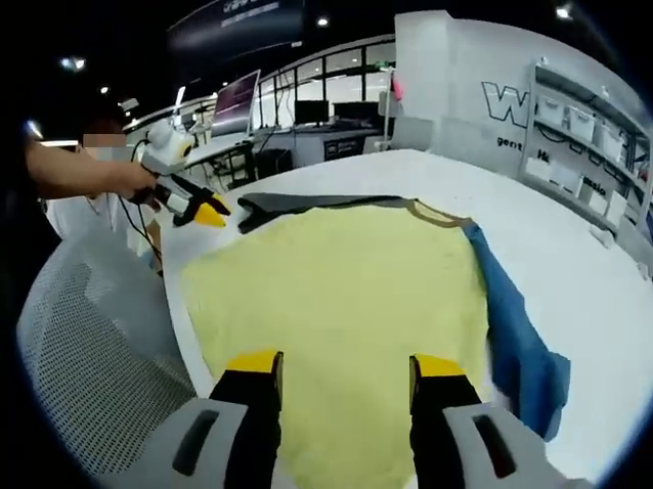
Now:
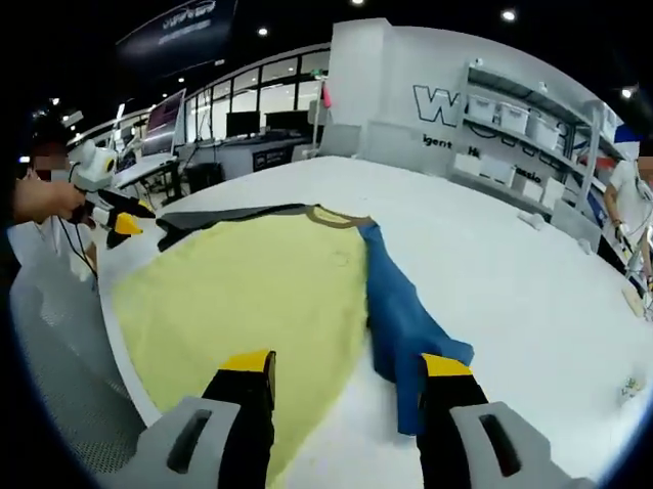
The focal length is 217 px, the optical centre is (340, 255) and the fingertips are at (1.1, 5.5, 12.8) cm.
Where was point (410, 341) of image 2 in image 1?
[530, 353]
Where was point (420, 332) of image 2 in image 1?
[536, 345]
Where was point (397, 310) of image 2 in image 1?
[515, 320]
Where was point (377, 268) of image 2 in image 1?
[491, 274]
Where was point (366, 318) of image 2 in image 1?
[488, 328]
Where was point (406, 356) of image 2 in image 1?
[530, 369]
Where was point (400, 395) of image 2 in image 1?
[525, 408]
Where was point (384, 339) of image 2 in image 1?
[504, 349]
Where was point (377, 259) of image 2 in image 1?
[487, 264]
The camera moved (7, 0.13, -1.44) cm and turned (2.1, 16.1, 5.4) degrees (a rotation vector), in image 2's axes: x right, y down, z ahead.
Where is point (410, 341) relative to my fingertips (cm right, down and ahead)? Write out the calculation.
Same point in image 1: (530, 353)
Lens distortion: too large to triangulate
Depth by eye ≈ 17.3 cm
Right of the camera ≈ 6.2 cm
Down from the camera ≈ 7.5 cm
From the fingertips = (right, down, depth) - fingertips = (6.2, 7.5, 17.3) - (1.1, 5.5, 12.8) = (5.1, 2.0, 4.5) cm
Would the fingertips close on that exact spot? no
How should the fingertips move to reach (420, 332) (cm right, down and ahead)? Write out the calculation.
Same point in image 1: (536, 345)
Lens distortion: too large to triangulate
Depth by eye ≈ 18.9 cm
Right of the camera ≈ 7.7 cm
Down from the camera ≈ 7.4 cm
From the fingertips = (right, down, depth) - fingertips = (7.7, 7.4, 18.9) - (1.1, 5.5, 12.8) = (6.6, 1.9, 6.1) cm
Would the fingertips close on that exact spot? no
